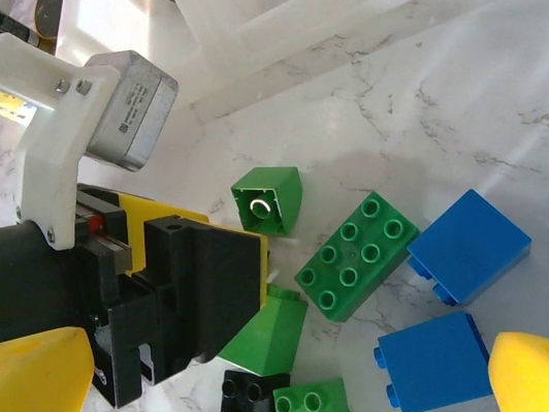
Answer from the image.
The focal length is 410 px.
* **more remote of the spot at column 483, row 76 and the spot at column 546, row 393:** spot at column 483, row 76
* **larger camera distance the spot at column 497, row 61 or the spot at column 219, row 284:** spot at column 497, row 61
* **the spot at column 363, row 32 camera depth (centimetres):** 26
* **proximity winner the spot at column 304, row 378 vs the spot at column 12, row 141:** spot at column 304, row 378
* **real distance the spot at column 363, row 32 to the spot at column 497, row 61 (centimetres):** 9
